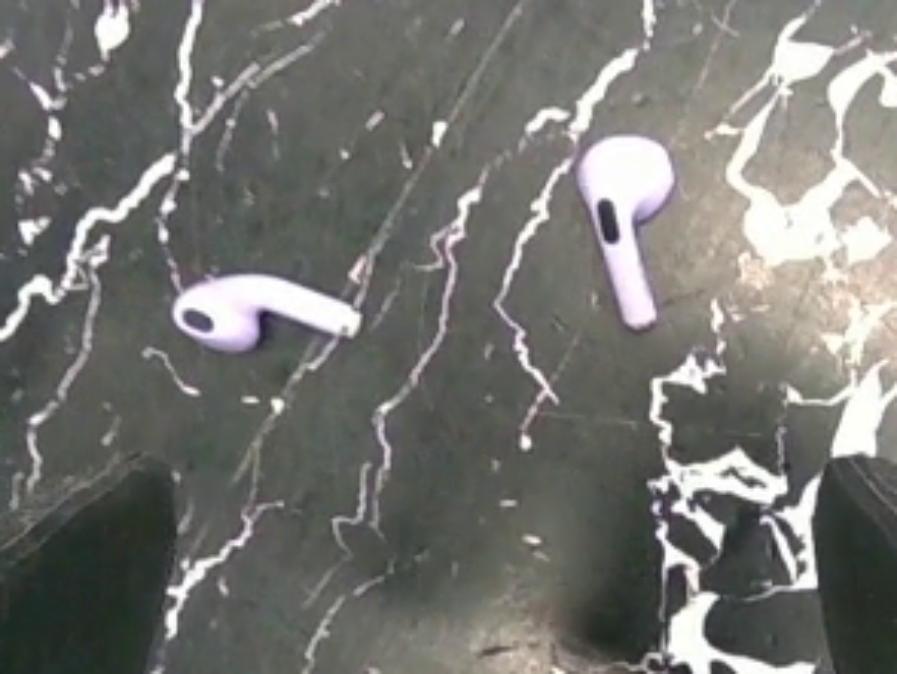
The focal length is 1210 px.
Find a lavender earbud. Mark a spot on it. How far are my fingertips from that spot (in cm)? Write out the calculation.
Where the fingertips would meet: pixel (492, 476), depth ≈ 14.9 cm
Lavender earbud: pixel (626, 178), depth ≈ 20.6 cm
Ahead = object depth − fingertip depth = 20.6 − 14.9 = 5.7 cm
Right of the fingertips ≈ 2.0 cm
Down from the fingertips ≈ -4.5 cm
Straight-line distance = √(ahead² + right² + down²) = √(5.7² + 2.0² + (-4.5)²) = 7.5 cm
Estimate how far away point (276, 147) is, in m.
0.227
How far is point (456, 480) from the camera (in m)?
0.221
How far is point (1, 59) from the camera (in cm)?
23.6
